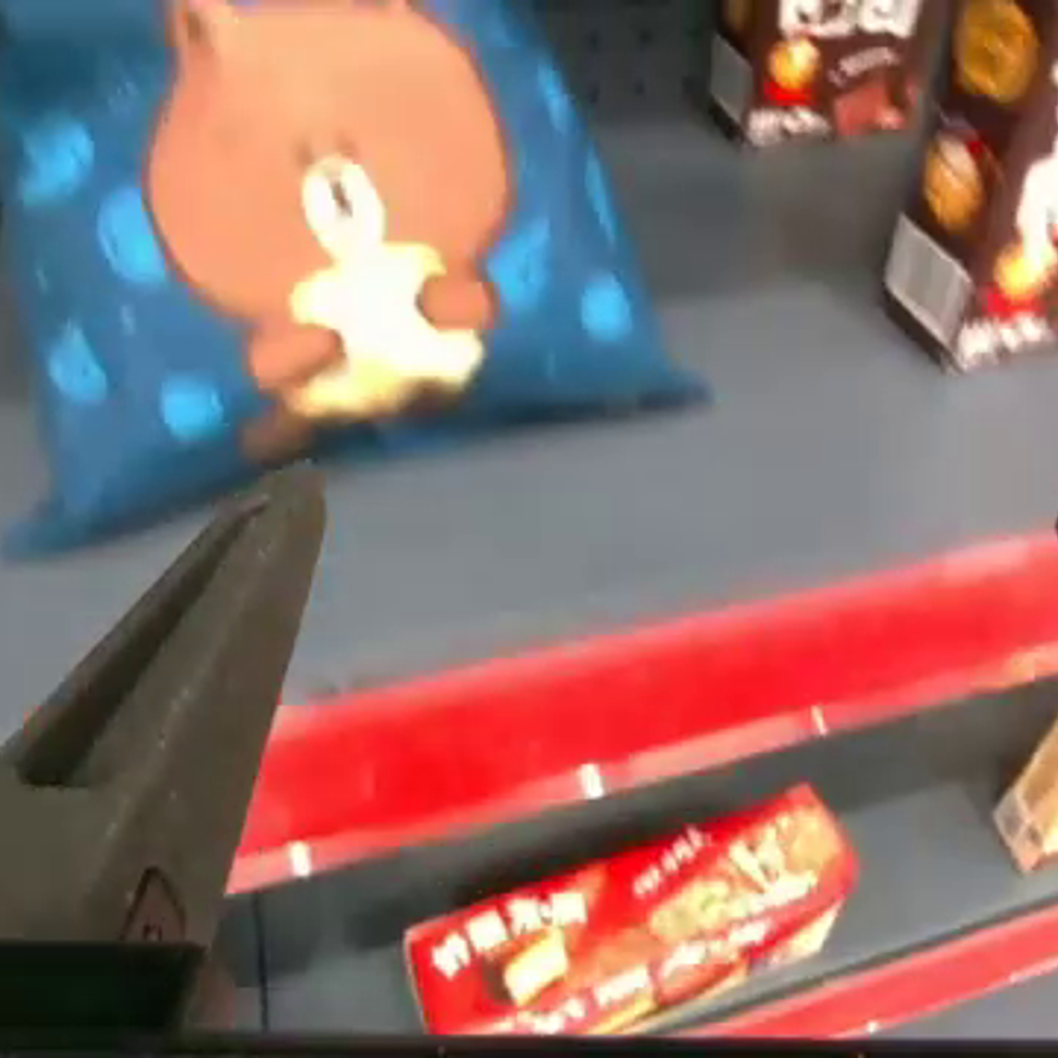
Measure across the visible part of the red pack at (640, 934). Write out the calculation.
Real size ≈ 23.4 cm
Endpoints: (425, 1013), (853, 857)
Size in the image = sqrt((853 - 425)^2 + (1013 - 857)^2) = 456 px
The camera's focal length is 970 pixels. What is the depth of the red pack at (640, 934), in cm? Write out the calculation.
Distance = focal length * real size / size in the image = 970 * 23.4 / 456 = 49.8 cm
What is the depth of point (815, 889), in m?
0.514
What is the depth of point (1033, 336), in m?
0.331
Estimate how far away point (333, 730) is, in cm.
23.8
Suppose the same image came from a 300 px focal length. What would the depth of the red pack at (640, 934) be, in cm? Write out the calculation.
Distance = focal length * real size / size in the image = 300 * 23.4 / 456 = 15.4 cm
